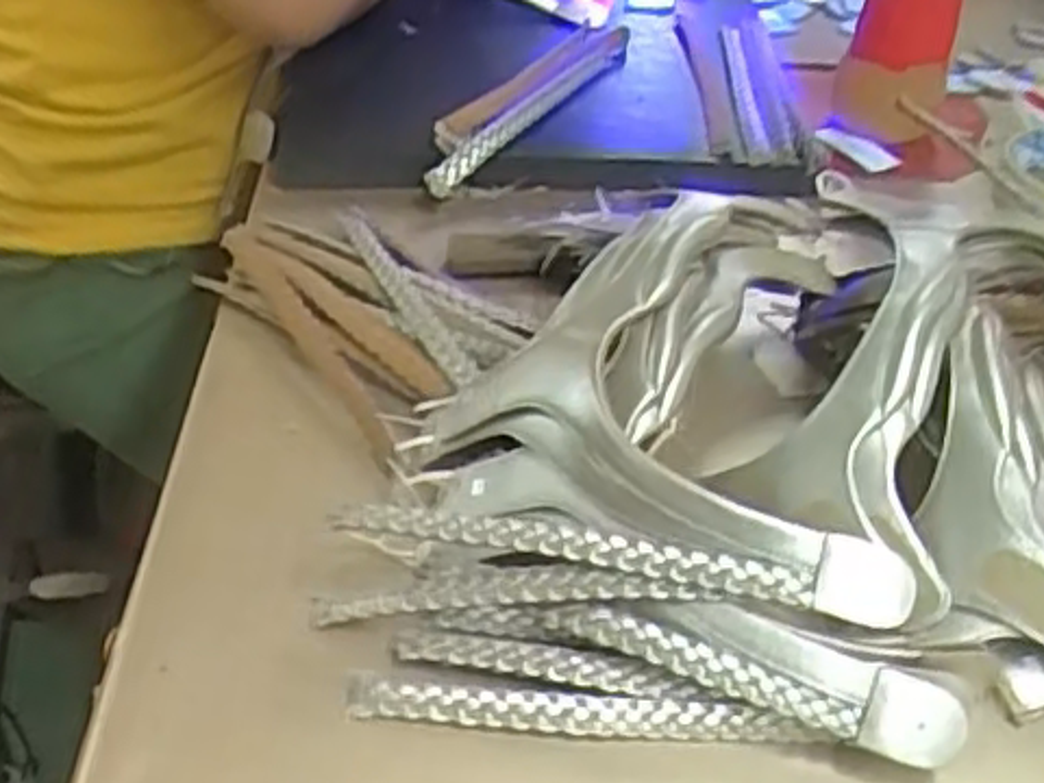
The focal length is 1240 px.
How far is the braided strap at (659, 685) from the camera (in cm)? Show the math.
Edge pixels: (361, 673), (969, 727)
Real size ≈ 21.0 cm
Apparent size = √((969 − 361)² + (727 − 673)²) = 610 px
Depth = focal length × real size ÷ apparent size = 1240 × 21.0 ÷ 610 = 42.7 cm
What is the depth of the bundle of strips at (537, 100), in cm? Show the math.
Edge pixels: (423, 182), (626, 25)
Real size ≈ 14.9 cm
Apparent size = √((626 − 423)² + (182 − 25)²) = 257 px
Depth = focal length × real size ÷ apparent size = 1240 × 14.9 ÷ 257 = 71.9 cm
